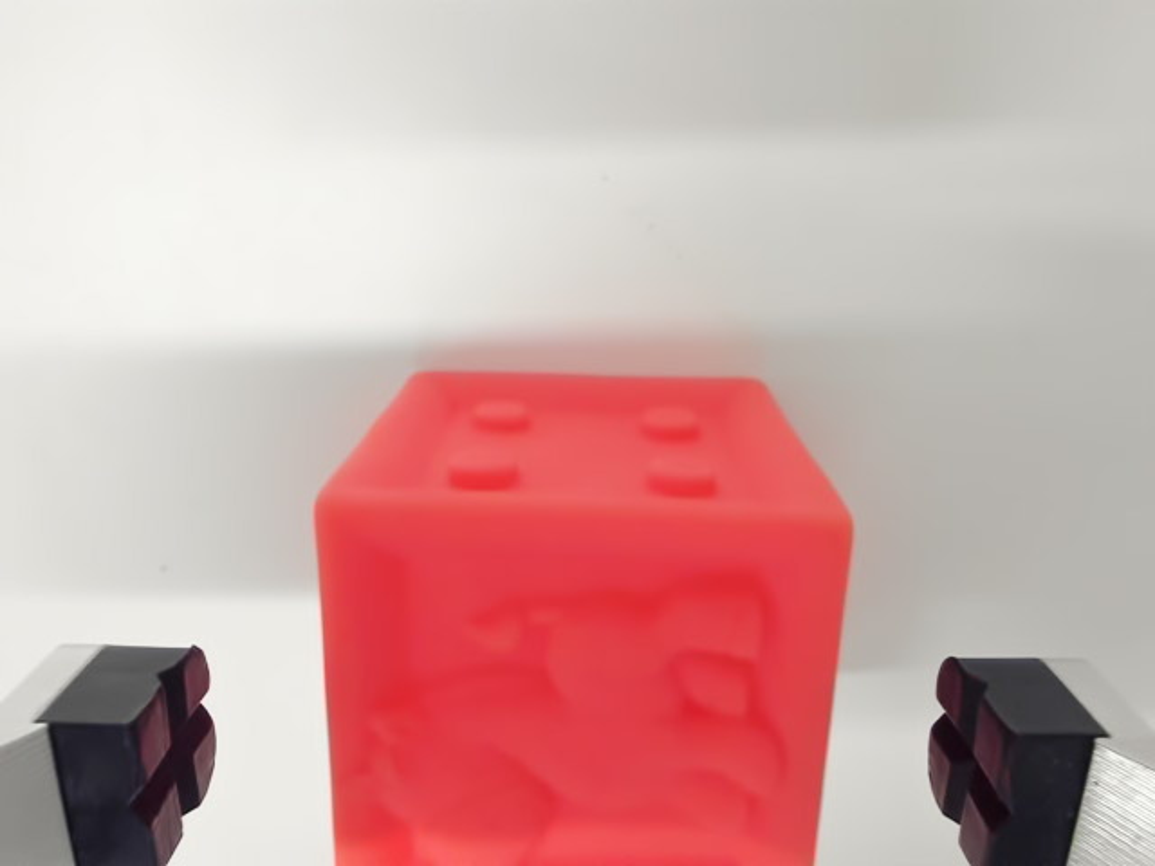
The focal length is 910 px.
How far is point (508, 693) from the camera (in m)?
0.098
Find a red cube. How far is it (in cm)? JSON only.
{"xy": [583, 572], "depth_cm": 9.4}
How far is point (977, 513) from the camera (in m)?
0.146
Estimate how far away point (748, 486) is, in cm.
10.1
